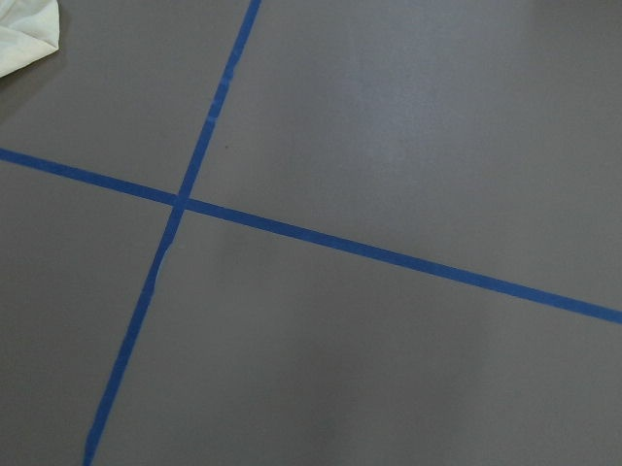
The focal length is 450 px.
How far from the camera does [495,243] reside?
0.366m

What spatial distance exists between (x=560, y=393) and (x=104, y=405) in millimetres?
342

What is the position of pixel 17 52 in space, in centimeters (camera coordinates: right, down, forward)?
(-25.6, -15.5, 38.7)

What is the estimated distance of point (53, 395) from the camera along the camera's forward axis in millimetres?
337

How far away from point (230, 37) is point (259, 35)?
26mm

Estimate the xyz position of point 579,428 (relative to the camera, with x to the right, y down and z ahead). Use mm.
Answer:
(199, 147, 332)

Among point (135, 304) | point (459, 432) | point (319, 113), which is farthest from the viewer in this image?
point (319, 113)

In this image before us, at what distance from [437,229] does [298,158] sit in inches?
5.12

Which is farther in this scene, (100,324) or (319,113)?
(319,113)

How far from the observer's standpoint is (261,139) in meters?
0.386

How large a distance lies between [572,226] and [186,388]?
1.096ft

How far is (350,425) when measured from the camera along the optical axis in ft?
1.091

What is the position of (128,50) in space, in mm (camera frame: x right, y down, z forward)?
(-166, -164, 406)

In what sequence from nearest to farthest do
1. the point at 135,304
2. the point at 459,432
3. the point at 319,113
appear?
the point at 459,432 → the point at 135,304 → the point at 319,113

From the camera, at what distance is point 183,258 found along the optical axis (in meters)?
0.362

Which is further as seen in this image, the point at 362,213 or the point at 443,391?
the point at 362,213

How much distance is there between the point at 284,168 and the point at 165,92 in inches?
5.01

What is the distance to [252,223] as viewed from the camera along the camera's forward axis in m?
0.369

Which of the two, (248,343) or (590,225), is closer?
(248,343)

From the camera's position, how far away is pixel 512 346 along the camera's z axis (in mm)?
346

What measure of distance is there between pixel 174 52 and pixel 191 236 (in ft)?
0.565

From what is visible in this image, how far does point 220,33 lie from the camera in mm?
410

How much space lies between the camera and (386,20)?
16.31 inches
